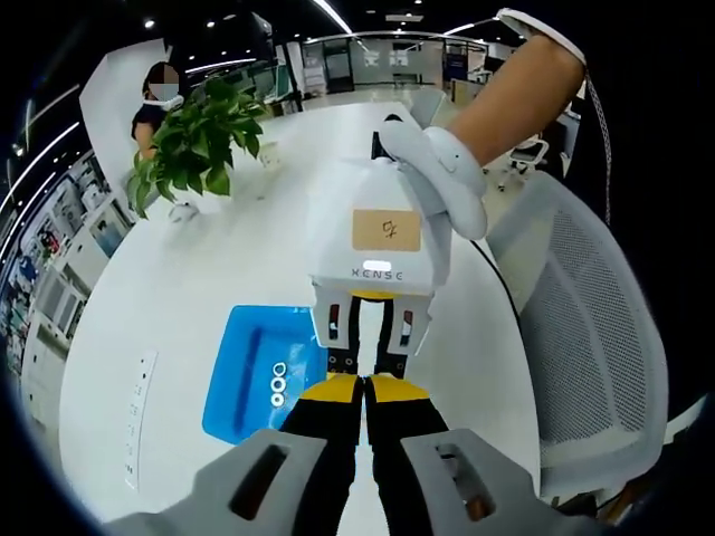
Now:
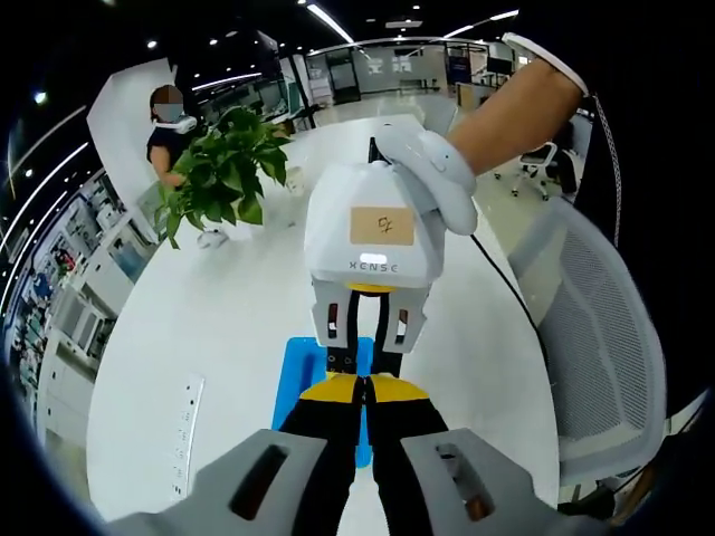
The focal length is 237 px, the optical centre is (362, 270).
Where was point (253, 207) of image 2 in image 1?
[220, 177]
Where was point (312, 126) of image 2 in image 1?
[299, 109]
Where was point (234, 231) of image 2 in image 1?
[203, 204]
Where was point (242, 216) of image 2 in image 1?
[210, 186]
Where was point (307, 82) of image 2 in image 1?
[301, 69]
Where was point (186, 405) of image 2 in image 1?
[139, 379]
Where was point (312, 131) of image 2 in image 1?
[299, 114]
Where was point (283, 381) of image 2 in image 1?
[221, 354]
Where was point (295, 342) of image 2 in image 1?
[240, 311]
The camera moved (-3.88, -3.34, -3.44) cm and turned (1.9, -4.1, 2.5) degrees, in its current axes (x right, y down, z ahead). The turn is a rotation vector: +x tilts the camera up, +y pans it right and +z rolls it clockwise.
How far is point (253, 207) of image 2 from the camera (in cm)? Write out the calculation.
In image 1: (220, 177)
Lens distortion: too large to triangulate
Estimated depth ≈ 46.9 cm
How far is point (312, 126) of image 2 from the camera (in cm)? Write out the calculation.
In image 1: (299, 109)
Lens distortion: too large to triangulate
Estimated depth ≈ 147.2 cm
